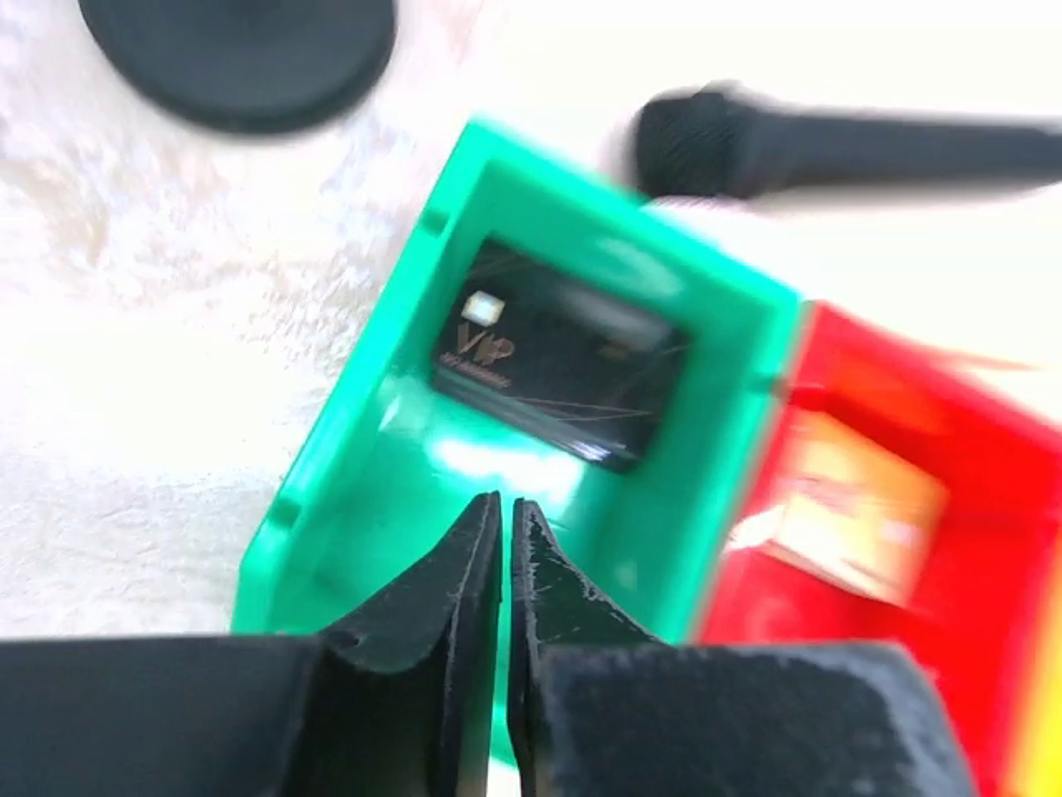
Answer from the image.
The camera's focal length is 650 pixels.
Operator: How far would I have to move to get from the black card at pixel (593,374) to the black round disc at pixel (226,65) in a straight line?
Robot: about 177 mm
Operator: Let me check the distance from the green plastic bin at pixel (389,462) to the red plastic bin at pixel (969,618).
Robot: about 221 mm
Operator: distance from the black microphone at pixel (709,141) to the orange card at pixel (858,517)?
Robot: about 158 mm
